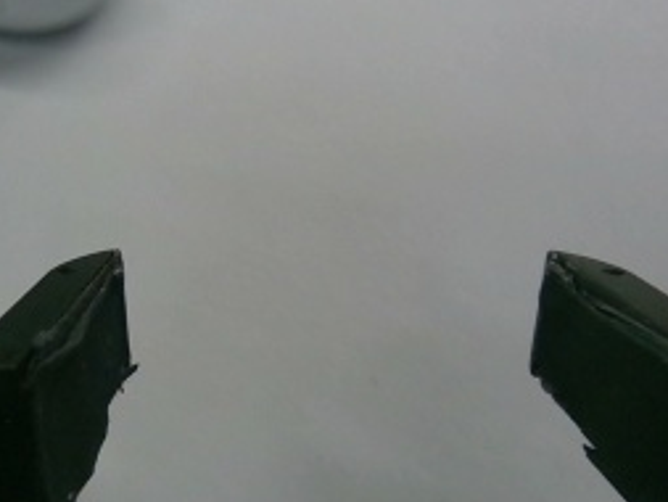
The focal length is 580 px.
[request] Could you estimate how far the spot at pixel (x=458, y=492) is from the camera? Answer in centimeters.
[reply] 16.4
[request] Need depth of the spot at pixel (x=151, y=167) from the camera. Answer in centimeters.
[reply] 22.0
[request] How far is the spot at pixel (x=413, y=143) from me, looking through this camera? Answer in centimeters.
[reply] 23.9
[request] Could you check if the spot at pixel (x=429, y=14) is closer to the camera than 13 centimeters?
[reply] Nope
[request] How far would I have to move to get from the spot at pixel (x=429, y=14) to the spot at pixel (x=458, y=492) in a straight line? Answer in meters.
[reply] 0.225
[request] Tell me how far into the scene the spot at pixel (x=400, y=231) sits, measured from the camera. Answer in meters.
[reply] 0.213
